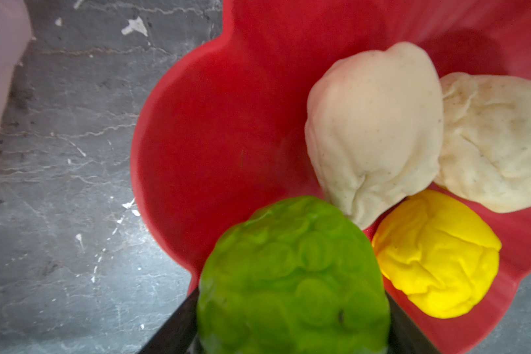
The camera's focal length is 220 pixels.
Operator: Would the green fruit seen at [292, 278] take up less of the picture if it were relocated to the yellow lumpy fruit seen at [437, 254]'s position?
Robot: yes
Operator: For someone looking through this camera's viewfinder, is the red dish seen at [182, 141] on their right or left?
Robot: left
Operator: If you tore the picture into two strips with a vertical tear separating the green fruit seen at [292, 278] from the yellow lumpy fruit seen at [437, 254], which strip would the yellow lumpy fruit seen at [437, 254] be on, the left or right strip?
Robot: right
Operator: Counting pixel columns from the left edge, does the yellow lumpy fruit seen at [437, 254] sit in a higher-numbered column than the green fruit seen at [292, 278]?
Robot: yes
